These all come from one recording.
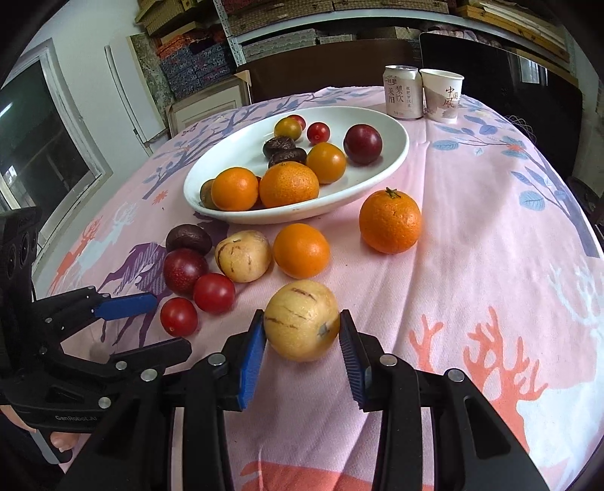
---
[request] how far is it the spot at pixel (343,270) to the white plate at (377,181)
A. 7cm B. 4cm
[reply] A. 7cm
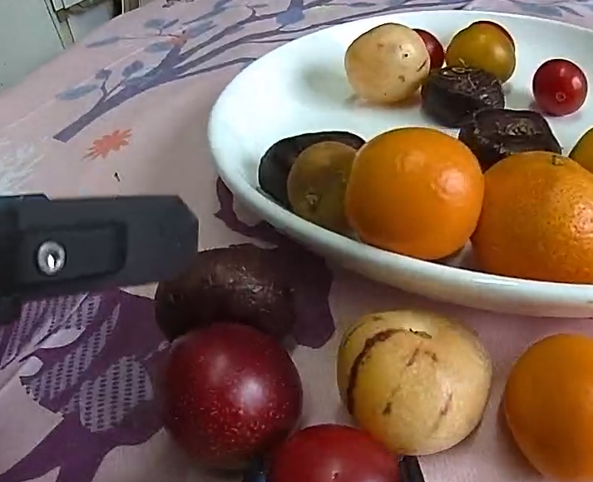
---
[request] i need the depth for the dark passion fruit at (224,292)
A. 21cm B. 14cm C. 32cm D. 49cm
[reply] B. 14cm
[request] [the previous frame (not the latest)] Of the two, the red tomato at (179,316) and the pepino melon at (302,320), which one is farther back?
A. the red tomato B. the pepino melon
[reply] A. the red tomato
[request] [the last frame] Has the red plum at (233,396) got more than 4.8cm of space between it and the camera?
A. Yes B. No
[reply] A. Yes
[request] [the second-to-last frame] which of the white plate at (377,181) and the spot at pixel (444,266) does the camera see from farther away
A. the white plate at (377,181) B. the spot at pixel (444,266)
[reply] A. the white plate at (377,181)
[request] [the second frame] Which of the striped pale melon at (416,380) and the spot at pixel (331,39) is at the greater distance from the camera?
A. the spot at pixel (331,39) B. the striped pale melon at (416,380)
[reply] A. the spot at pixel (331,39)
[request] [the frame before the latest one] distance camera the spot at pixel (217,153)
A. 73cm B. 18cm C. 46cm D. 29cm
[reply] D. 29cm
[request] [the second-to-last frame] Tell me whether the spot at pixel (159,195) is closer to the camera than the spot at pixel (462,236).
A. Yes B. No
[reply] B. No
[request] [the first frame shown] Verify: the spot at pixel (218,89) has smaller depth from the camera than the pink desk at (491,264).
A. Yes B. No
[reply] B. No
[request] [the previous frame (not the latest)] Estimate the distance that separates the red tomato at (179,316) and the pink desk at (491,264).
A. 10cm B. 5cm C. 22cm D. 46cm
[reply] C. 22cm
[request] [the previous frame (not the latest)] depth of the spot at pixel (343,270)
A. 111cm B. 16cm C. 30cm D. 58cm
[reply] B. 16cm
